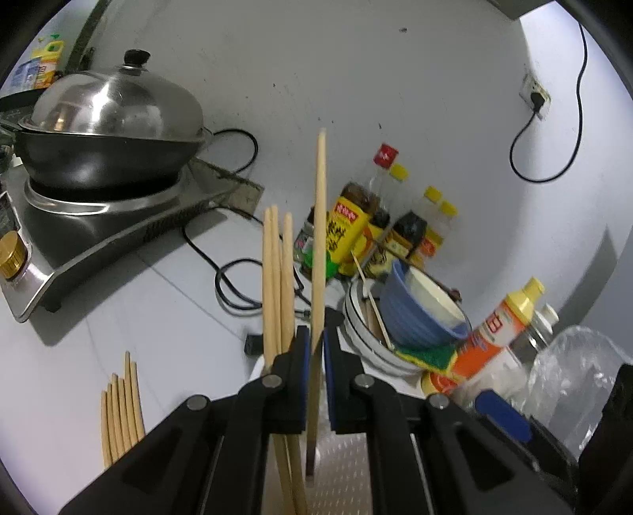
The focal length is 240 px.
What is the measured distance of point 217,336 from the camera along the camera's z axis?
0.252 metres

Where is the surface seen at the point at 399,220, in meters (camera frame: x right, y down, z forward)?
(0.159, -0.093, 0.423)

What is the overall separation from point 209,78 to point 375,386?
61.4 cm

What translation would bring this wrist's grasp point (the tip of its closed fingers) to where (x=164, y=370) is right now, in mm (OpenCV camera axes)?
(-142, 61, 56)

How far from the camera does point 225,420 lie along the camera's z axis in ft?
0.215

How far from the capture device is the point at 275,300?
0.407 feet

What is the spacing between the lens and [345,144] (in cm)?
42.6

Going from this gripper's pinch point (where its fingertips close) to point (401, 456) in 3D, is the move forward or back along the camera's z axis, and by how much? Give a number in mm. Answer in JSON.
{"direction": "back", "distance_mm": 85}

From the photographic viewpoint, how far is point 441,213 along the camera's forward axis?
42.1 centimetres

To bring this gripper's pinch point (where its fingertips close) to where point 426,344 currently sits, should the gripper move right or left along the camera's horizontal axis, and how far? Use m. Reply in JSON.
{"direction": "right", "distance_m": 0.156}

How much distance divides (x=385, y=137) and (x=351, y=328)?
358mm

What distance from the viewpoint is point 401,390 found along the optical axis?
0.307 meters

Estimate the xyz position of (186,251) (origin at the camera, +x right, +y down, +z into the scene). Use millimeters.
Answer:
(-193, -29, 335)

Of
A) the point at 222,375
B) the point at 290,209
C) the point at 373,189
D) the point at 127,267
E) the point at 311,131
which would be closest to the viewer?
the point at 222,375

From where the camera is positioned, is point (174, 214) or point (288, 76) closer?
point (174, 214)

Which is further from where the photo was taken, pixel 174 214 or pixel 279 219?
pixel 279 219

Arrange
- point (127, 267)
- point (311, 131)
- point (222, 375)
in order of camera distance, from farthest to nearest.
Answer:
point (311, 131) > point (127, 267) > point (222, 375)

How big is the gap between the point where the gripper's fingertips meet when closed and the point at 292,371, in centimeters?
4.3

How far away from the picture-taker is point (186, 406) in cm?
6.3

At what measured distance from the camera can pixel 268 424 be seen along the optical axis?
0.066m

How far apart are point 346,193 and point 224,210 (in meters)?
0.277

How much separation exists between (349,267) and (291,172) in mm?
227

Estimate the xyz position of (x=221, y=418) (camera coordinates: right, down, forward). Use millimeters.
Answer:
(-31, 49, 66)

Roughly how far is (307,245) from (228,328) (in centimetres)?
22.1

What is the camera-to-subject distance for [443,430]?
51 mm

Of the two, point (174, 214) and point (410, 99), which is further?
point (410, 99)

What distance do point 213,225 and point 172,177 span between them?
0.153m
